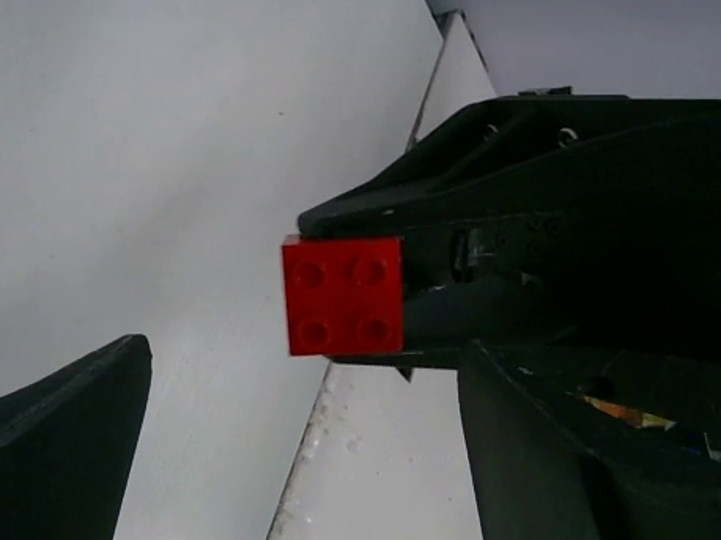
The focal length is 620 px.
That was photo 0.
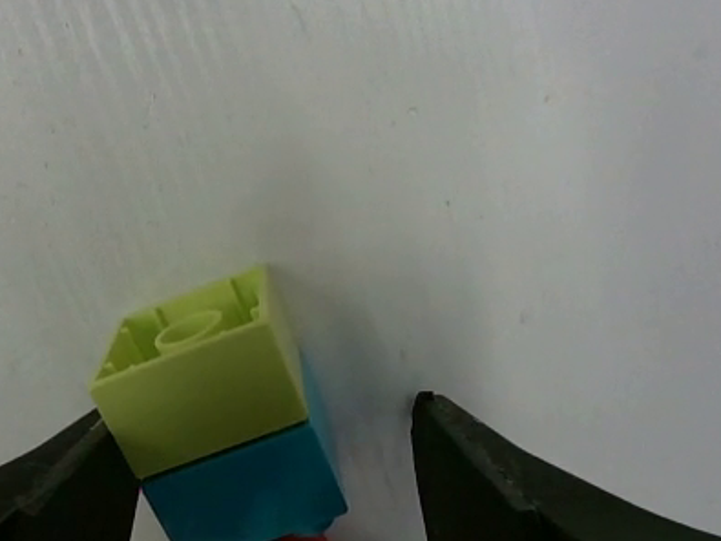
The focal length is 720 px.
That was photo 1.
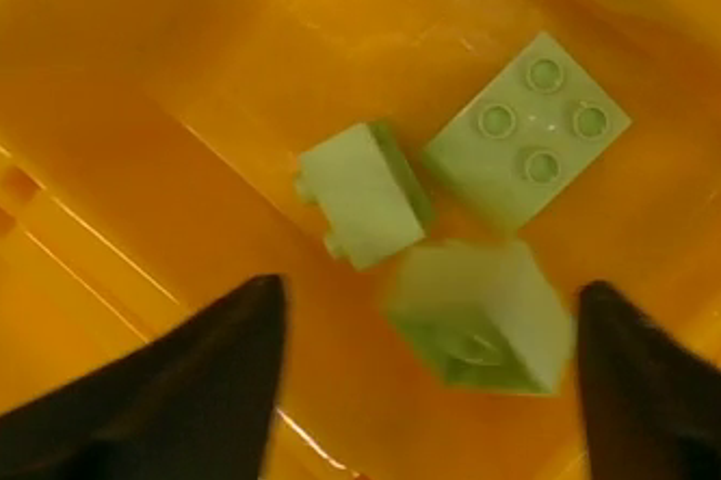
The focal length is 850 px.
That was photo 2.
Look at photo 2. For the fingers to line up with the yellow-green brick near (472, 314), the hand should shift 0.9 centimeters right.
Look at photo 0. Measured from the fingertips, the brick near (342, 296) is 2.2 centimeters away.
